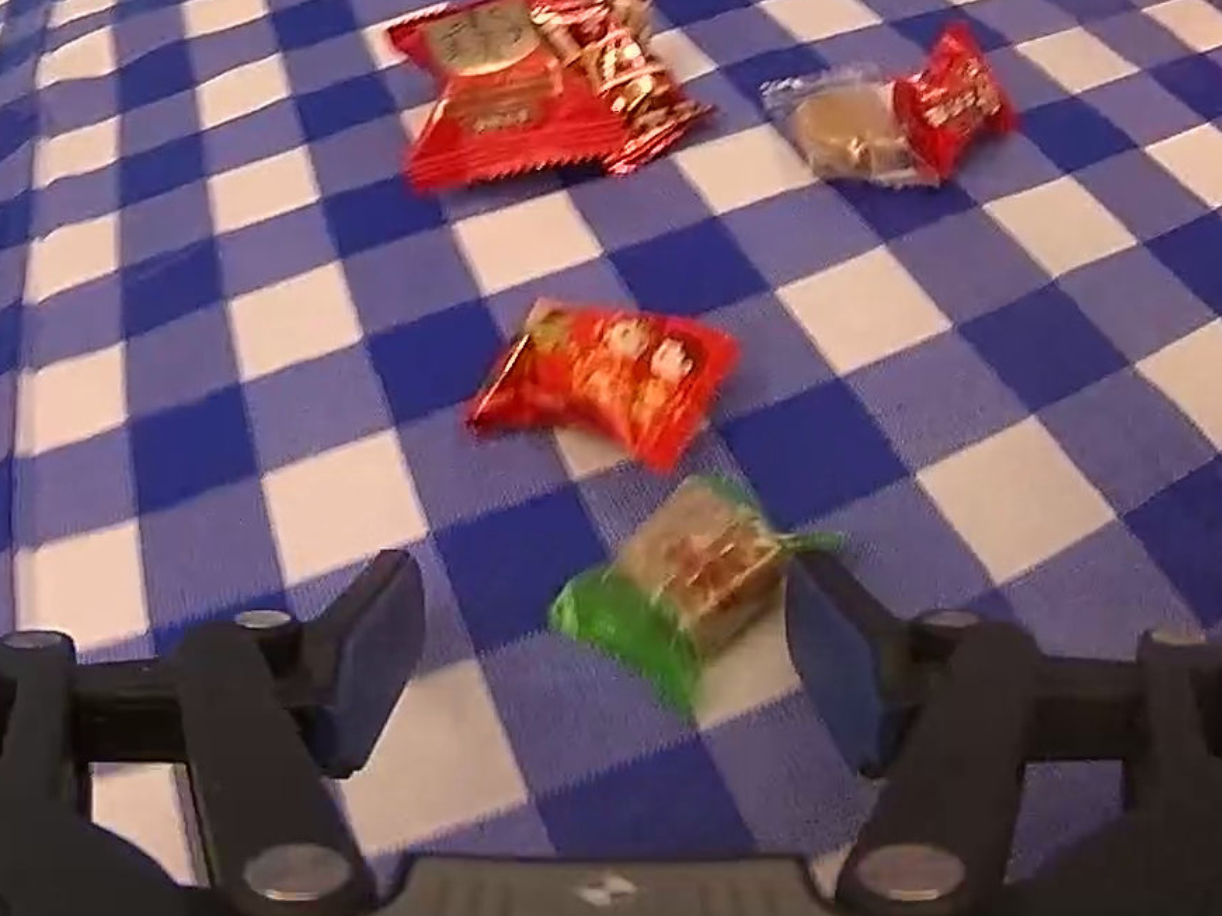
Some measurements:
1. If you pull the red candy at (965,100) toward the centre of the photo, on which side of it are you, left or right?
left
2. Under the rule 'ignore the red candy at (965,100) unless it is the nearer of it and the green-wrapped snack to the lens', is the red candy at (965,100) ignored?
yes
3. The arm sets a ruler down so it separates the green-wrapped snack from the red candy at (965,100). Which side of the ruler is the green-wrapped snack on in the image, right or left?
left
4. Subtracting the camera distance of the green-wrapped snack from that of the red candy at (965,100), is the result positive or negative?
positive
